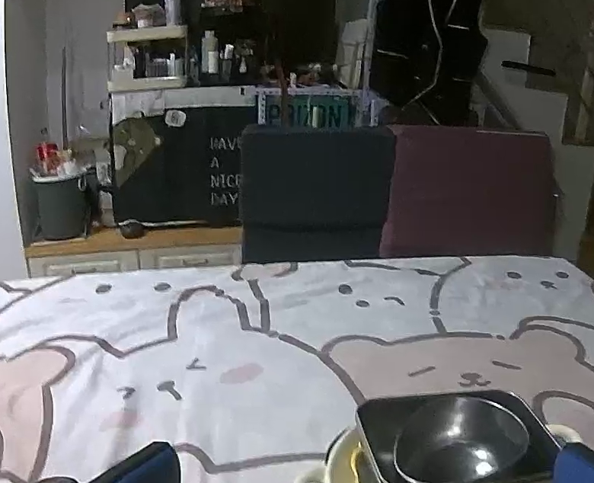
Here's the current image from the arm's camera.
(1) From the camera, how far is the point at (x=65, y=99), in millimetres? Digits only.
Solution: 2465
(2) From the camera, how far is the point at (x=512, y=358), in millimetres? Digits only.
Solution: 624
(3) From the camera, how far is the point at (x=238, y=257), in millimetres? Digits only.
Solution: 2416
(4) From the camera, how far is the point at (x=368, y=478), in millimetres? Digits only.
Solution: 373
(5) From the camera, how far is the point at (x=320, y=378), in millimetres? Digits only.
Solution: 591
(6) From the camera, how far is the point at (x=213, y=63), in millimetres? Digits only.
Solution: 2220
